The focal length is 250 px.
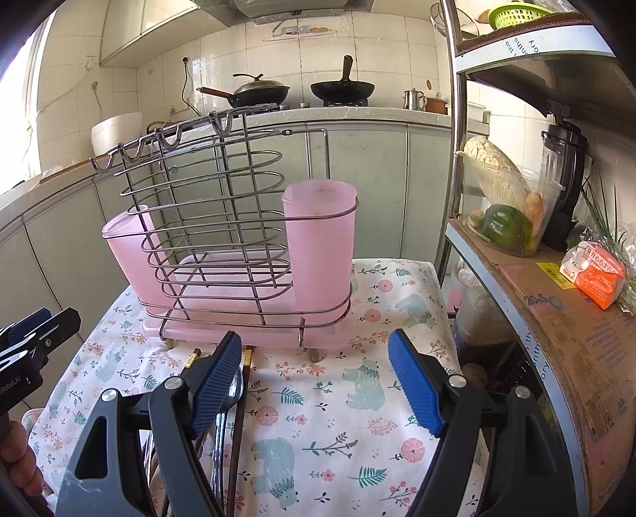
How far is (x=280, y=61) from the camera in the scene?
105.3 centimetres

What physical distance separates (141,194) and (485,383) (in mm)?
1485

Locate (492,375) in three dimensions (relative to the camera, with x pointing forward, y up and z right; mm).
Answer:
(522, -298, 505)

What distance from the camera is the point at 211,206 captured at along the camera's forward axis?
102.0 centimetres

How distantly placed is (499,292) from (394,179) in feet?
2.362

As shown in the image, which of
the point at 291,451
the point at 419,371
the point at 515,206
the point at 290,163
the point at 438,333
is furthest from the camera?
the point at 290,163

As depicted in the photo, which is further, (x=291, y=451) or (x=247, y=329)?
(x=247, y=329)

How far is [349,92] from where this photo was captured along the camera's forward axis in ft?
2.918

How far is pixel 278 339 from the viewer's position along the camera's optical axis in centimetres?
23.9

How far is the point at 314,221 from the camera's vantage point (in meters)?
0.171

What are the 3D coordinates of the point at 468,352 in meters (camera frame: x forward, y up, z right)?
(0.538, -0.217, 0.407)

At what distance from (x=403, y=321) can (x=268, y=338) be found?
155mm

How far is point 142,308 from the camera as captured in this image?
1.071 feet

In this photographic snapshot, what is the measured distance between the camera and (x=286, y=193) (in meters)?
0.182

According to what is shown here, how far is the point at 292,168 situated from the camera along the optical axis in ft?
3.008

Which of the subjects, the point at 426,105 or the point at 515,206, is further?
the point at 426,105

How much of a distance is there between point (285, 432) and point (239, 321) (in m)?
0.125

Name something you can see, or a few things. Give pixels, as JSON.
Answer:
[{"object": "metal shelf", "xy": [557, 318]}, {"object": "metal spoon", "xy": [231, 402]}]
